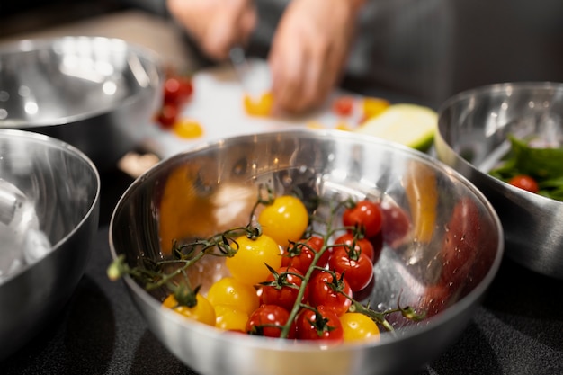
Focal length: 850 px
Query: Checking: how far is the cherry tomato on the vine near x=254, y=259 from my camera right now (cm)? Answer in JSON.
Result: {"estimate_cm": 49.5}
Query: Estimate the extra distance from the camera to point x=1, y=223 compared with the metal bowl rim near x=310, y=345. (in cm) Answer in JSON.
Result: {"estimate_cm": 14.3}
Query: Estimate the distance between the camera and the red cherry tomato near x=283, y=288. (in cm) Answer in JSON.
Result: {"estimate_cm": 48.0}
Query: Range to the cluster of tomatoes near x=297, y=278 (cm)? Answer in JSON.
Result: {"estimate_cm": 48.9}
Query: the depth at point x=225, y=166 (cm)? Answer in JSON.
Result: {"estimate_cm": 57.6}
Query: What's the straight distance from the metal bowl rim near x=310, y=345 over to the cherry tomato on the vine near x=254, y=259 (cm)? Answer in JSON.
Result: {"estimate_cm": 8.4}
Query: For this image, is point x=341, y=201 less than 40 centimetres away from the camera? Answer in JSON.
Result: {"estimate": false}
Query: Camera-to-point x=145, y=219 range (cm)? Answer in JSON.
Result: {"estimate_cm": 52.2}
